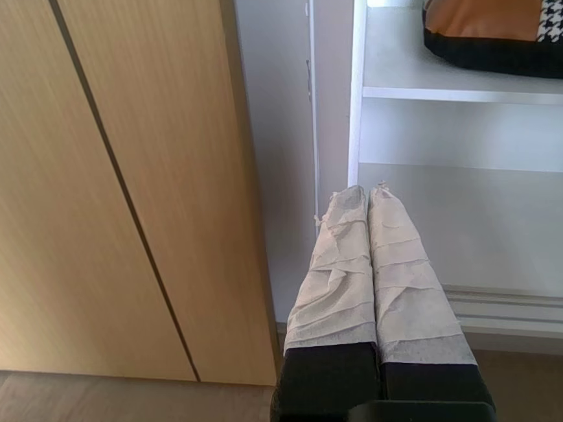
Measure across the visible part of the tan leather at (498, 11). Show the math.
Real size ≈ 16.4 cm
Endpoints: (426, 11), (540, 11)
Size in pixels = 540 - 426 = 114 px
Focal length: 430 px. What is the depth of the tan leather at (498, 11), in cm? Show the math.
Depth = focal length × real size / size in pixels = 430 × 16.4 / 114 = 61.9 cm
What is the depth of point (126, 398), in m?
0.81
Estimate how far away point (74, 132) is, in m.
0.42
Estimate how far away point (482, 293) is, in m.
0.88
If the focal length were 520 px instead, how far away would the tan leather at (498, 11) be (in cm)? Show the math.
Depth = focal length × real size / size in pixels = 520 × 16.4 / 114 = 74.8 cm
